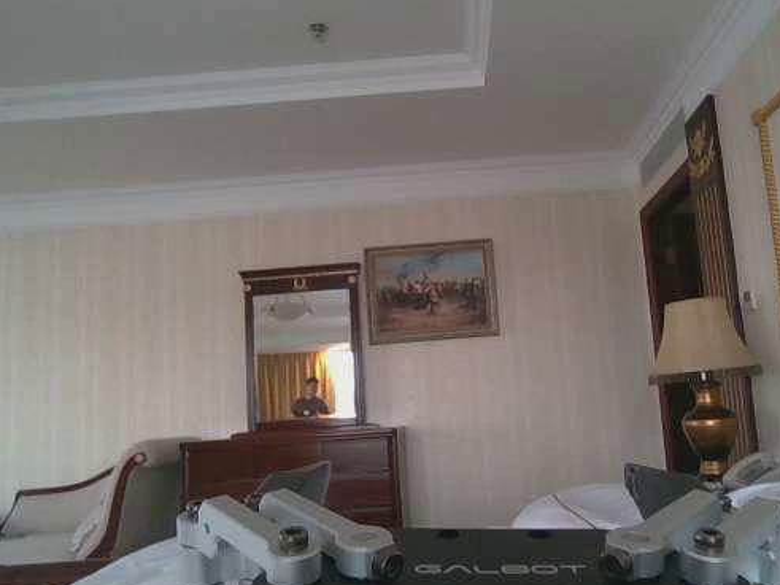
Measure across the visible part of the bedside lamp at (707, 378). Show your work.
Actual size ~ 56.0 cm
Opposite edges: (668, 304), (736, 433)
Size in pixels = sqrt((736 - 668)**2 + (433 - 304)**2) = 146 px
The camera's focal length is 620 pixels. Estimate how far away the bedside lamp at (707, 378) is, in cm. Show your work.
Depth = focal length * actual size / size in pixels = 620 * 56.0 / 146 = 237.8 cm
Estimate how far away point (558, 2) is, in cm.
237.8
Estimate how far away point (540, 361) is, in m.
3.68
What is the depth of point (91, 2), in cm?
232.1
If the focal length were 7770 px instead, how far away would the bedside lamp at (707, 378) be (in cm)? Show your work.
Depth = focal length * actual size / size in pixels = 7770 * 56.0 / 146 = 2980.3 cm
